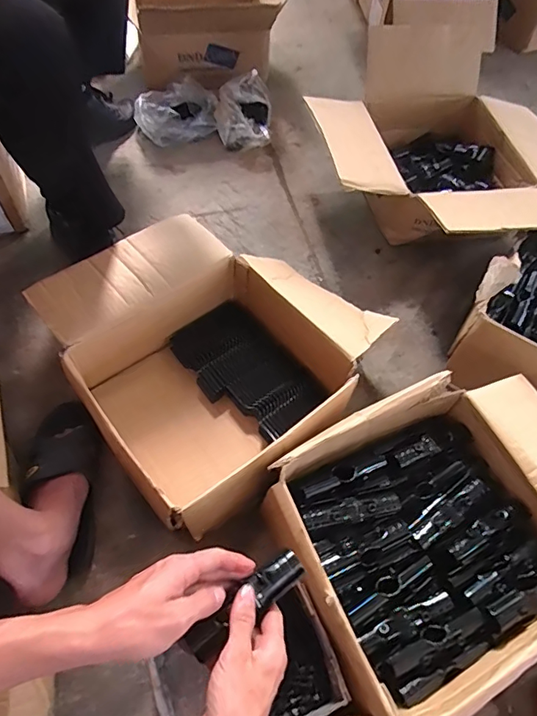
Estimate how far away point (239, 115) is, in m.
1.075
